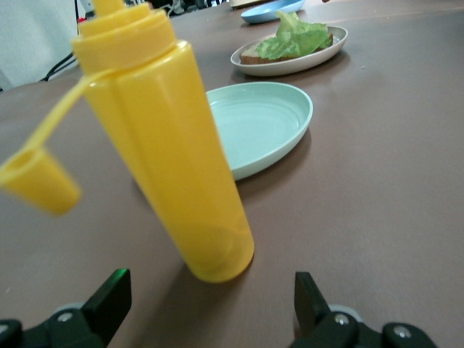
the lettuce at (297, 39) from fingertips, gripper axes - Right 0.113 meters, then up 0.237 meters, then forward 0.297 meters
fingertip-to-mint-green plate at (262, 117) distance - 0.212 meters
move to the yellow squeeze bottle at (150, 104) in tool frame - Left 0.018 meters, then up 0.091 meters, then back 0.057 meters
